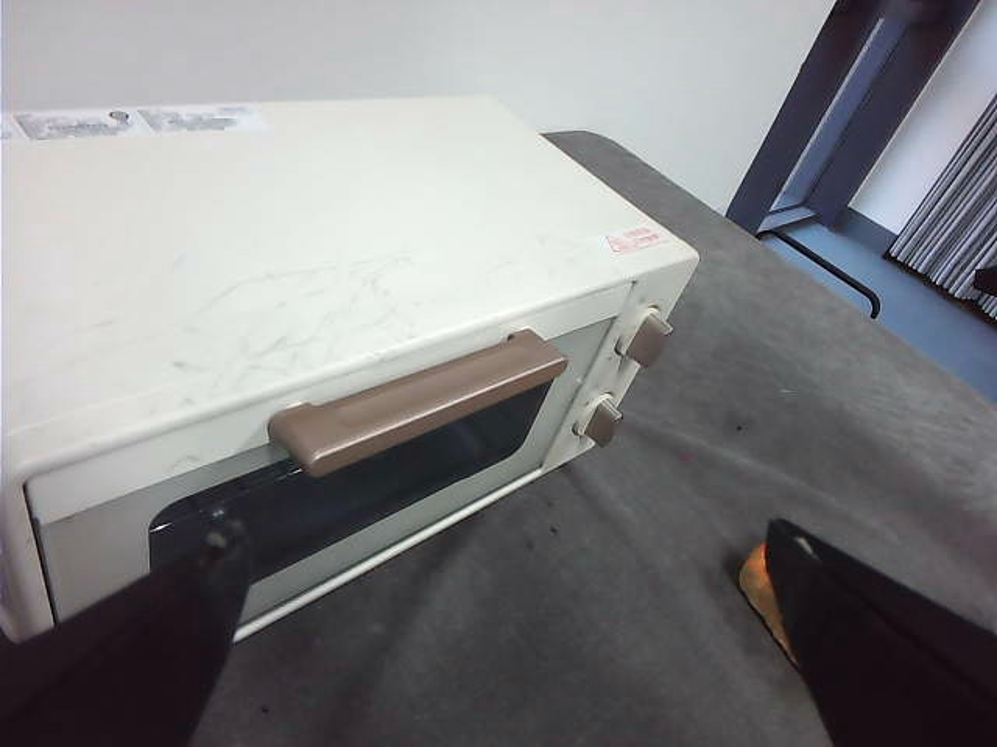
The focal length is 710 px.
Query: If you cropped rows off the top of the photo one at a time, which of the handle at (418,399) or the oven at (313,251) would disappear first?
Result: The oven
Query: Turning the photo 90 degrees so its right edge becomes the bottom, would the oven at (313,251) be below or above the gripper?
Result: Above
Query: After a left-right mirror of this image, would the oven at (313,251) sit in the right or left half?
Result: Right
